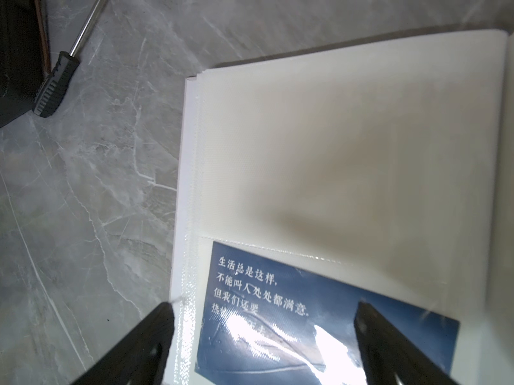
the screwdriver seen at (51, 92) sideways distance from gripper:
Left 23.1cm.
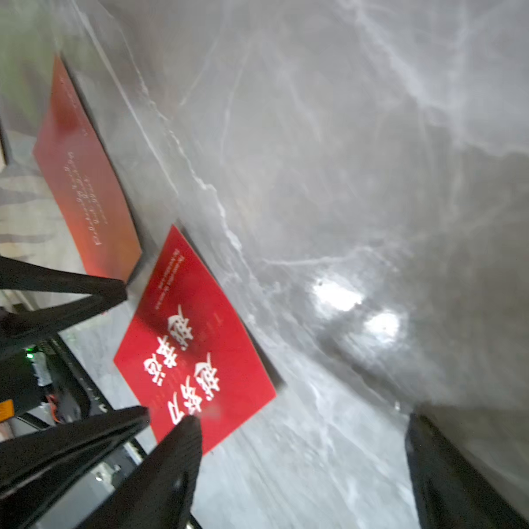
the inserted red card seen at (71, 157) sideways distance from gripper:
Left 16.7cm.
